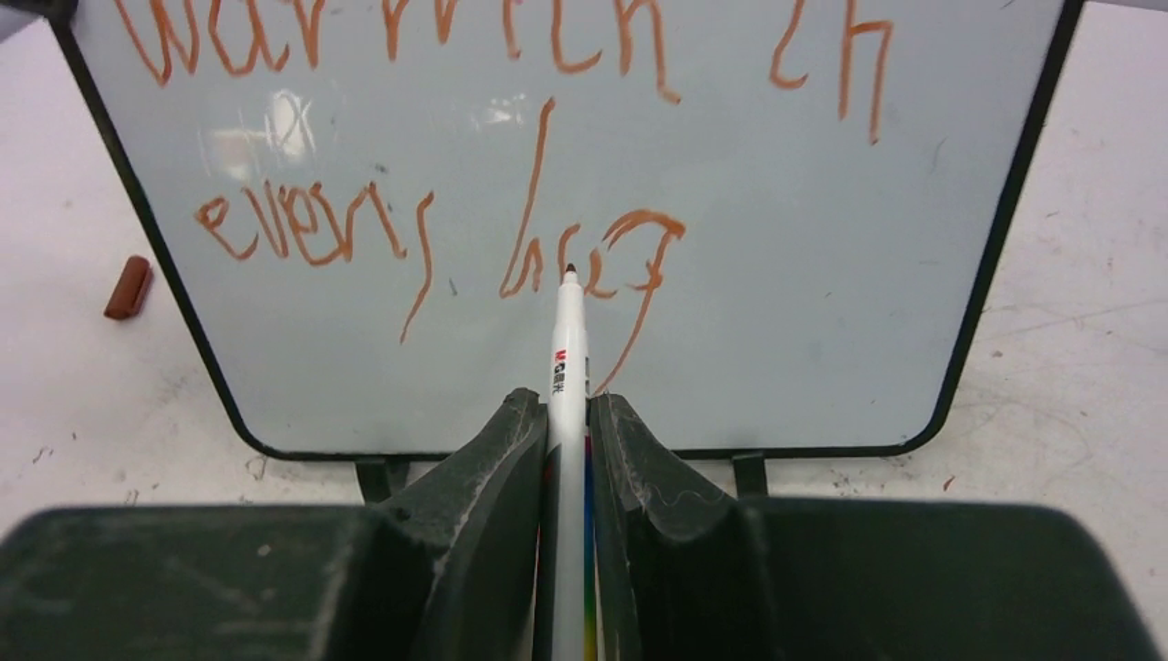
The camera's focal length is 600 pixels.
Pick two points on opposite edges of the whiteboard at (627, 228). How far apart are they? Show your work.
Real size ≈ 29.8 cm
Endpoints: (146, 228), (1004, 228)
Apparent size = 1004 - 146 = 858 px
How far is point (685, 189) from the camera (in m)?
0.20
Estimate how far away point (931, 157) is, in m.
0.19
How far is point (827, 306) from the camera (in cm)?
21.7
